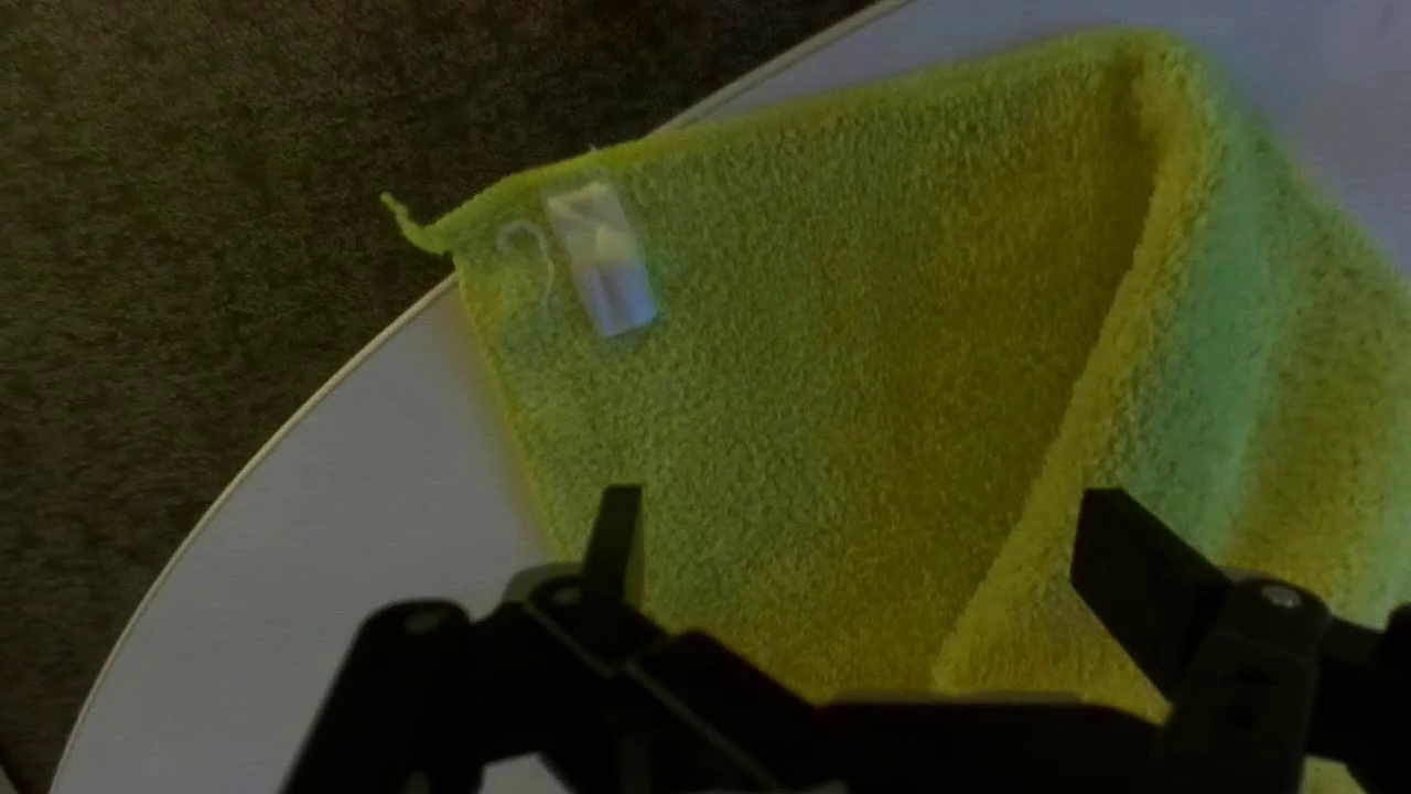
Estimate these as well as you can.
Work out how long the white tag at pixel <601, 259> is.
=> 38mm.
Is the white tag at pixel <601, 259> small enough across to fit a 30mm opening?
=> Yep.
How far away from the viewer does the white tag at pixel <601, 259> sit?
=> 208mm.
